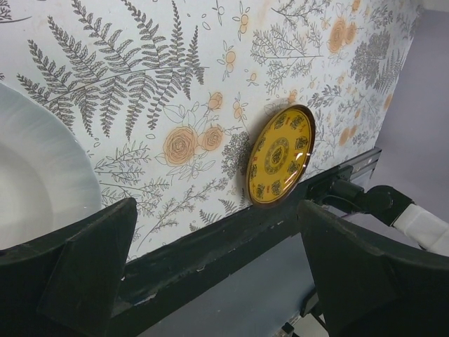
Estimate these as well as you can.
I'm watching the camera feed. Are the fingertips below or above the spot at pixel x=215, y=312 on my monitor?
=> above
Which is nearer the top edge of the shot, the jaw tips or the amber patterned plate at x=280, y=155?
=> the amber patterned plate at x=280, y=155
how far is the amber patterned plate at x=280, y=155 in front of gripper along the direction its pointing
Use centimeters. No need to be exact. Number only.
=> 19
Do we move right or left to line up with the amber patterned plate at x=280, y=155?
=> right
